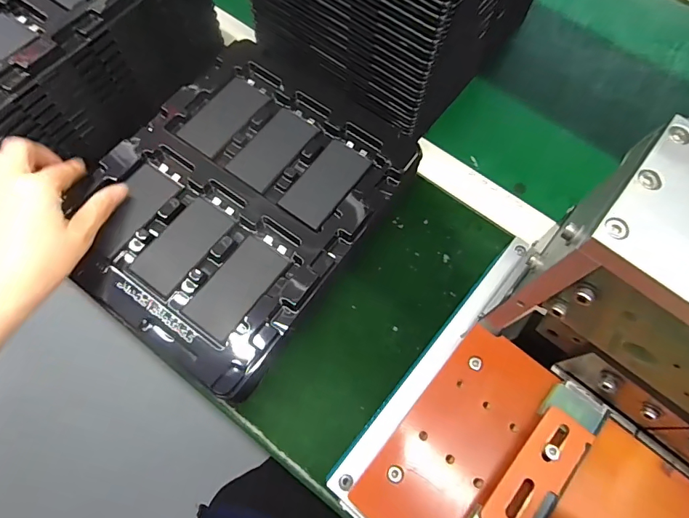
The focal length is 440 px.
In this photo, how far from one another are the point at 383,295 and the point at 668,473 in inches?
9.42

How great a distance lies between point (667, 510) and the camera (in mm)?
259

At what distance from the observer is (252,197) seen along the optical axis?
1.250 ft

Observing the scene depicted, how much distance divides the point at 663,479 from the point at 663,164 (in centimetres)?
19.4

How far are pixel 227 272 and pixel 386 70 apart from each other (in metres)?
0.237

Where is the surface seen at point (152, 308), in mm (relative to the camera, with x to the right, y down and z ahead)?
(-148, 38, 341)

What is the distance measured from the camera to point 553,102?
0.513 m

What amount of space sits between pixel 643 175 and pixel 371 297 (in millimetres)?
261

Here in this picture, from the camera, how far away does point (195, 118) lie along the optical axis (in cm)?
41.0

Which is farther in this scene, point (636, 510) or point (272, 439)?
point (272, 439)

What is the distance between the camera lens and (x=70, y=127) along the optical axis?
0.398m

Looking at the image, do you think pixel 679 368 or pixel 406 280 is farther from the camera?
pixel 406 280

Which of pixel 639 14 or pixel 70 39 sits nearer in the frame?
pixel 70 39

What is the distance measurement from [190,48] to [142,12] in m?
0.065

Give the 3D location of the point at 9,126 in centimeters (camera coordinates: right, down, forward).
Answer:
(-26.5, -10.5, 35.0)

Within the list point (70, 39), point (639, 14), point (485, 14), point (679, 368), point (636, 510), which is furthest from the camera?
point (639, 14)

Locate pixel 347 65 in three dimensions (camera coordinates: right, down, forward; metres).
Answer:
(0.003, -0.190, 0.435)

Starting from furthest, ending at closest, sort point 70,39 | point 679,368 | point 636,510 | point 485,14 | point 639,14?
point 639,14, point 485,14, point 70,39, point 636,510, point 679,368

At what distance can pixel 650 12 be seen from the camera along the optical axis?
1.922ft

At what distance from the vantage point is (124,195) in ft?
1.207

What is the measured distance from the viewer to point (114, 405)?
2.668 ft

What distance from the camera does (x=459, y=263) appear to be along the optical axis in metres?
0.431

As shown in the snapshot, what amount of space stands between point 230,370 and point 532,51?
1.676 ft
